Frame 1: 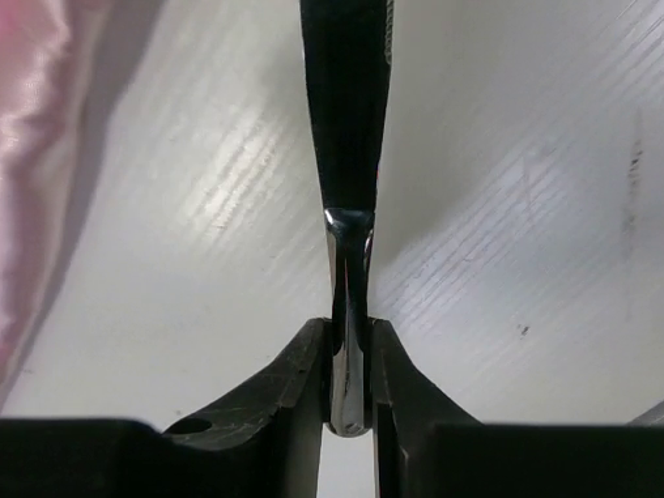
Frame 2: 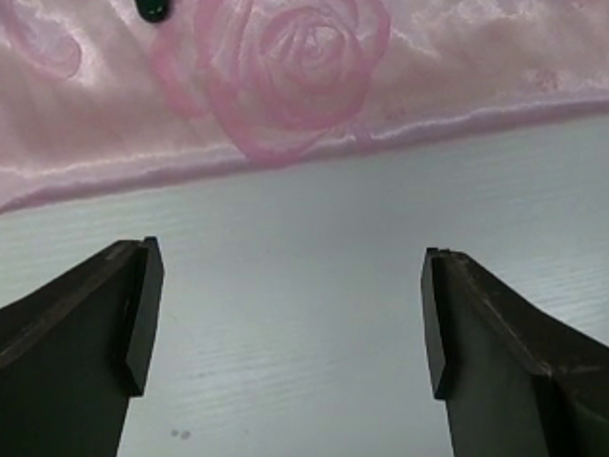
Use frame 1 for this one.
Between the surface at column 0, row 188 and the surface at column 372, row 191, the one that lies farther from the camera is the surface at column 0, row 188.
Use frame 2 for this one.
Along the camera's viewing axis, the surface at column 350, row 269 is 366 mm out.
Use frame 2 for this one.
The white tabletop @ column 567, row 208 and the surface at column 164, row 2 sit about 215 mm from each other.
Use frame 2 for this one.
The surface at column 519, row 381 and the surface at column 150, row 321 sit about 91 mm from each other.
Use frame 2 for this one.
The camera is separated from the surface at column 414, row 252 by 367 mm.
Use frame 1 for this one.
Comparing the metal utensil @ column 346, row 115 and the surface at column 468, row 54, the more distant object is the surface at column 468, row 54.
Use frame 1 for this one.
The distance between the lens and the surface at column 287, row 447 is 75 mm.
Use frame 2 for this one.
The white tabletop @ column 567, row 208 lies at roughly 370 mm from the camera.
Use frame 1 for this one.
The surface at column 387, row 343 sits 121 mm from the camera.
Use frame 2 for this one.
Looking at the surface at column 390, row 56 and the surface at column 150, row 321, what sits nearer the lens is the surface at column 150, row 321.
